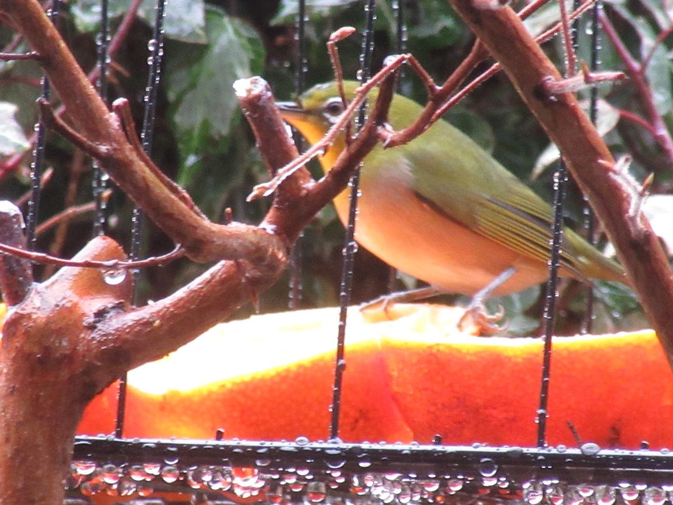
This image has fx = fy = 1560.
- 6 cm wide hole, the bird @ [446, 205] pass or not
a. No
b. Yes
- b. Yes
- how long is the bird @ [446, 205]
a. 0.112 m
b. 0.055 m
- a. 0.112 m
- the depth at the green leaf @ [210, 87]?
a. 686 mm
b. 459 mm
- b. 459 mm
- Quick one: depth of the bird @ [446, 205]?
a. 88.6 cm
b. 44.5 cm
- b. 44.5 cm
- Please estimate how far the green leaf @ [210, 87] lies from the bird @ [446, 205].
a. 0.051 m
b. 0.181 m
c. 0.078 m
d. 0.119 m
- c. 0.078 m
